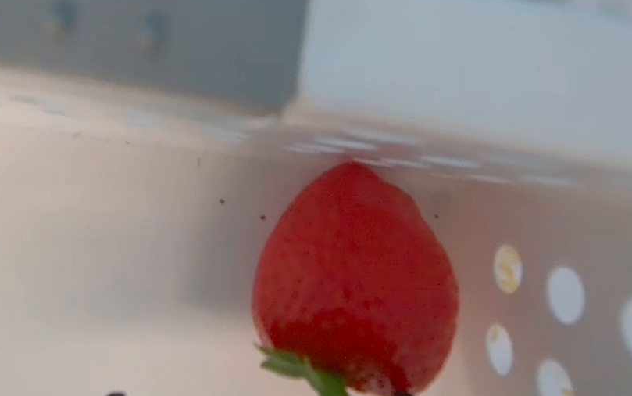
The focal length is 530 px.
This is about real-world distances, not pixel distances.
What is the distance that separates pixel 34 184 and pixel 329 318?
2.70 inches

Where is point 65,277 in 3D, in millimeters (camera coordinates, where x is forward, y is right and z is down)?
(113, -56, 16)

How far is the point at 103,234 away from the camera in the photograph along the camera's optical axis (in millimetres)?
114

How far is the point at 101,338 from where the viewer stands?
0.116 metres

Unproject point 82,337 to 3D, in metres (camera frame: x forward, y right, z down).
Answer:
(0.115, -0.052, 0.029)

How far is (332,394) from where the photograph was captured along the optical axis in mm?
99

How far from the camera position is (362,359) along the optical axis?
98mm

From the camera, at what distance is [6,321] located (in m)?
0.110

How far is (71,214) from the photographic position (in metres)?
0.111

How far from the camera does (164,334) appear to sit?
0.392 feet

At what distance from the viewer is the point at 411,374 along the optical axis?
0.101 meters

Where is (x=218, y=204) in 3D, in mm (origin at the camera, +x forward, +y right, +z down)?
(119, -23, 1)

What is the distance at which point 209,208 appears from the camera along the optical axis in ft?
0.390
